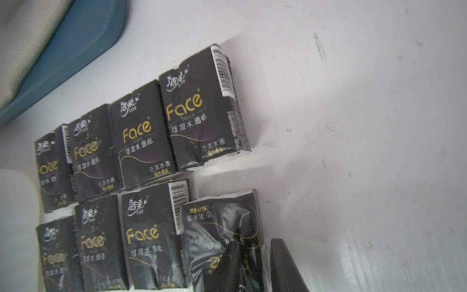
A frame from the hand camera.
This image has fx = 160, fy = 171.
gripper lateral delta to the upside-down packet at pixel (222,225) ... left: 12 mm
